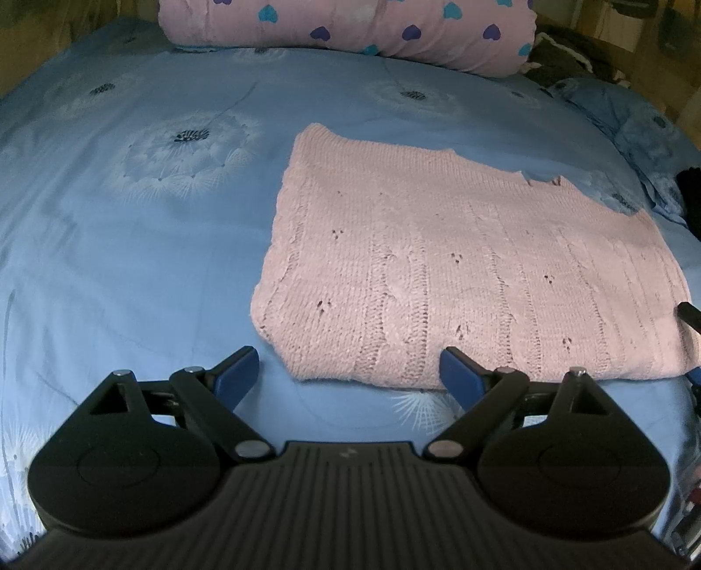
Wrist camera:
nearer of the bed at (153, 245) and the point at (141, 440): The point at (141, 440).
